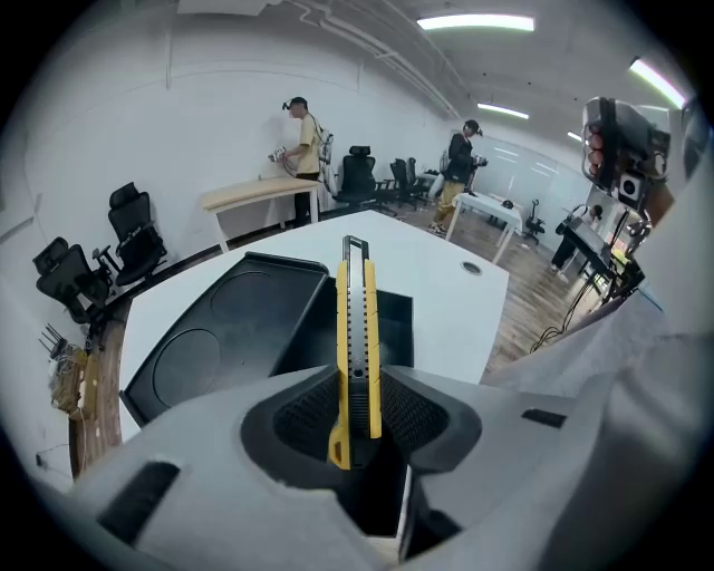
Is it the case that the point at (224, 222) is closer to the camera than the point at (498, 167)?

Yes.

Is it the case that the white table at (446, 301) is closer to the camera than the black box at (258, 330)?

No.

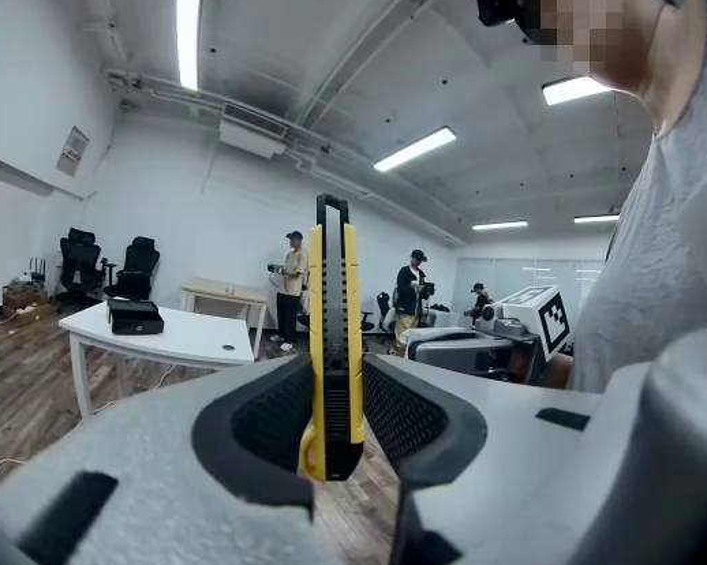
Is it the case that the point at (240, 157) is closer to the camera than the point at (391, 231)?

Yes.

